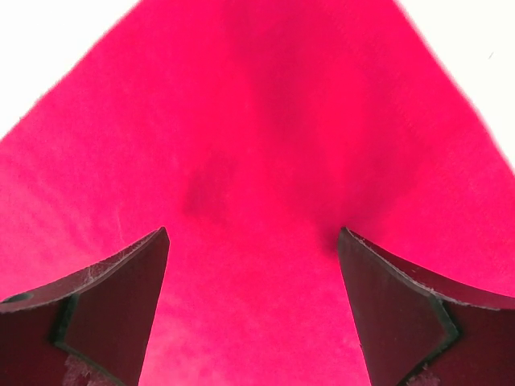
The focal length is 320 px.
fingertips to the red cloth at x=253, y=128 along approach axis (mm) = 36
